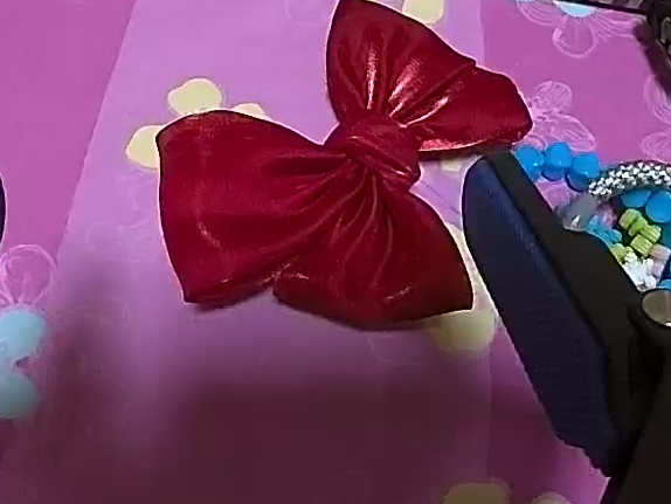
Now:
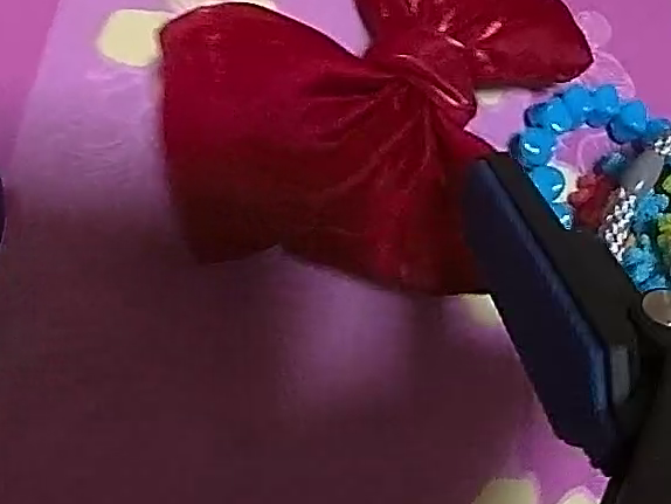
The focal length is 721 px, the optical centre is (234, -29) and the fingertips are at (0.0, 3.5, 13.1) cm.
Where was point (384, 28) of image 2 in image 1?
[344, 119]
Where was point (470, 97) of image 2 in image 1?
[413, 166]
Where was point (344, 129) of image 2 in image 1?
[306, 200]
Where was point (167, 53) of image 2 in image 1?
[164, 152]
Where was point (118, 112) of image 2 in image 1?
[142, 202]
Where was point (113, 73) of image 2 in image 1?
[138, 173]
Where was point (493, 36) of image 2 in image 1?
[433, 117]
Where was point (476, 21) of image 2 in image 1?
[423, 105]
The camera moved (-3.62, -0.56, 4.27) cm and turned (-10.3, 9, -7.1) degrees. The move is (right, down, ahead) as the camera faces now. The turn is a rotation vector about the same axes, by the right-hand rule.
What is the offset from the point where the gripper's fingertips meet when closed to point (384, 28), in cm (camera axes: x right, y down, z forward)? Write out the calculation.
Same point in image 1: (344, 119)
Lens distortion: small
Corrected for the turn = (344, 119) rotated by (10.3, -9, 7.1) degrees = (218, -8)
Shift in x = 218 - 384 = -166 px
Pixels from centre = 218 - 234 = -16 px
Depth = (focal length * move right - pixels from centre * move ahead) / shift = (721 * (-3.62) - (-16) * 4.27) / (-166) = (-2610.02 - (-68.32)) / (-166) = -2541.7 / (-166) = 15.3 cm
Right of the camera = (x - centre x) * depth / focal length = (384 - 234) * 15.3 / 721 = 3.2 cm
Down from the camera = (y - centre y) * depth / focal length = (28 - (-29)) * 15.3 / 721 = 1.2 cm
From the fingertips = (right, down, depth) - fingertips = (3.2, 1.2, 15.3) - (0.0, 3.5, 13.1) = (3.2, -2.3, 2.2) cm
Between the fingers? no
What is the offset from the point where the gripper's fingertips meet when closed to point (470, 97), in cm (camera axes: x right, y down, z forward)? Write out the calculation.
Same point in image 1: (413, 166)
Lens distortion: small
Corrected for the turn = (413, 166) rotated by (10.3, -9, 7.1) degrees = (276, 42)
Shift in x = 276 - 470 = -194 px
Pixels from centre = 276 - 234 = 42 px
Depth = (focal length * move right - pixels from centre * move ahead) / shift = (721 * (-3.62) - 42 * 4.27) / (-194) = (-2610.02 - 179.34) / (-194) = -2789.36 / (-194) = 14.4 cm
Right of the camera ≈ 4.9 cm
Down from the camera ≈ 2.6 cm
From the fingertips = (right, down, depth) - fingertips = (4.9, 2.6, 14.4) - (0.0, 3.5, 13.1) = (4.9, -0.9, 1.3) cm
Between the fingers? maybe
